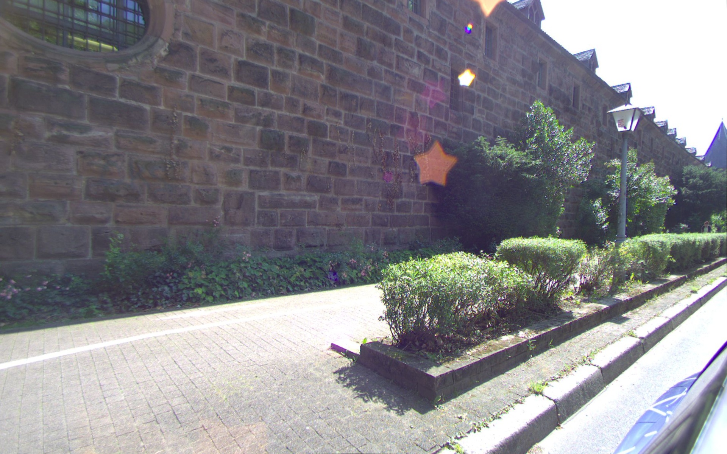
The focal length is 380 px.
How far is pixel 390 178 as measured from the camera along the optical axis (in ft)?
33.0

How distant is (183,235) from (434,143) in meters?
7.59

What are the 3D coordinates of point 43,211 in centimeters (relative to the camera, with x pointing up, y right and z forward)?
(16, -451, 538)

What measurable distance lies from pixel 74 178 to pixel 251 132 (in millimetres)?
3003

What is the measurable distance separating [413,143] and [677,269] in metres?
7.33

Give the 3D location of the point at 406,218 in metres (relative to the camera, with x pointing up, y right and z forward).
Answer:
(0.10, 1.34, 10.51)

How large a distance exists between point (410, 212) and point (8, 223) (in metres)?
8.39

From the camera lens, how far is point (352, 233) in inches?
365

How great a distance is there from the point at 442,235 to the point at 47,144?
31.4 ft

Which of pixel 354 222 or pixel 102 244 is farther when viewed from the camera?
pixel 354 222

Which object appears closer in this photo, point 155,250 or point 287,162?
point 155,250

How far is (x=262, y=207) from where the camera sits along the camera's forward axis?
7.65 meters

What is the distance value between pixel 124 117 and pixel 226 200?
2074mm

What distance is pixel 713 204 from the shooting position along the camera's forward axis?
3138cm

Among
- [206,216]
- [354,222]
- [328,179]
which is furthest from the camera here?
[354,222]

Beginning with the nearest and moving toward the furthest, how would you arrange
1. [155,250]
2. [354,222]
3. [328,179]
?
[155,250] → [328,179] → [354,222]

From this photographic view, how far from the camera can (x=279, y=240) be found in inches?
313

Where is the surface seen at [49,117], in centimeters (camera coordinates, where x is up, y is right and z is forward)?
(146, -447, 542)

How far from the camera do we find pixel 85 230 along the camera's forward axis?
5.74 m

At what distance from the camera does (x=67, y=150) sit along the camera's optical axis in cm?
557

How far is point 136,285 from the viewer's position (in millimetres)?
5431

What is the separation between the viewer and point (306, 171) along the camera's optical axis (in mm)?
8358

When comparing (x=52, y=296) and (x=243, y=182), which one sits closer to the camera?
(x=52, y=296)
